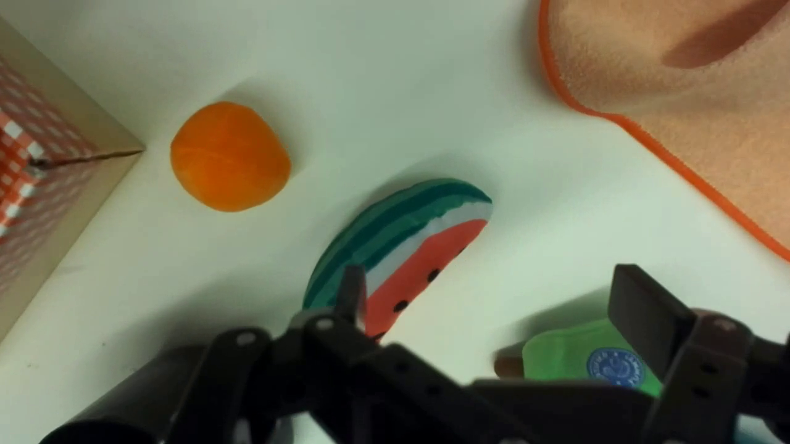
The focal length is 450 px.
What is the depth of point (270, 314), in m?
0.28
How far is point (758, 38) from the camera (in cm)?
17.1
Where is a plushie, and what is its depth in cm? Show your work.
Pixel: (395, 246)
Edges: (356, 215), (428, 283)
Size in pixels = √((428 - 356)² + (283 - 215)²) = 99 px
Actual size ≈ 4.9 cm
Depth = focal length · actual size / size in pixels = 450 · 4.9 / 99 = 22.3 cm
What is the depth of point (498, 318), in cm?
26.3
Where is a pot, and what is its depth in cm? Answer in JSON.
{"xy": [133, 395], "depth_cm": 21.7}
